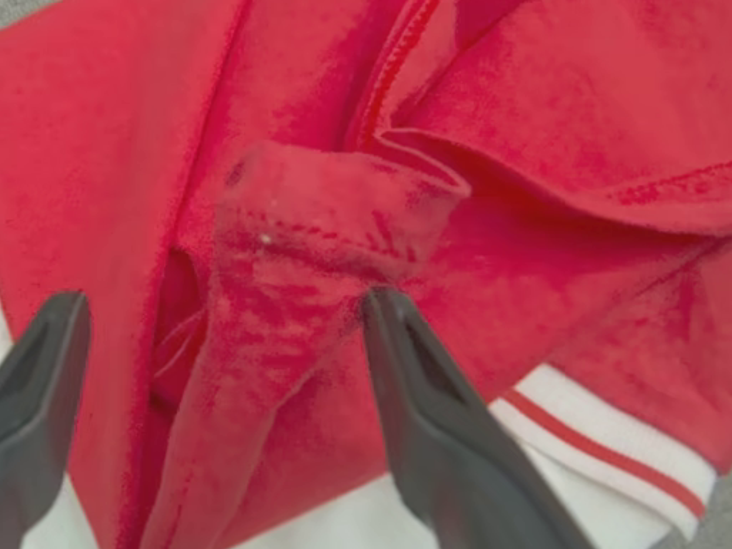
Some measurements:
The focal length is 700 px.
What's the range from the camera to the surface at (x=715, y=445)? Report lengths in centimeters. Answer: 16.4 cm.
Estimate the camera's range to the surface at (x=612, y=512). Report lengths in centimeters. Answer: 15.8 cm.
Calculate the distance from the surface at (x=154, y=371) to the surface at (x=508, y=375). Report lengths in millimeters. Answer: 71 mm.
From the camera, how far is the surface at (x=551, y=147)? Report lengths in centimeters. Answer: 16.5 cm.
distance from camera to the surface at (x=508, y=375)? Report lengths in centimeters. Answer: 15.2 cm.
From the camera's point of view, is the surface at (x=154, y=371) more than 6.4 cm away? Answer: Yes.
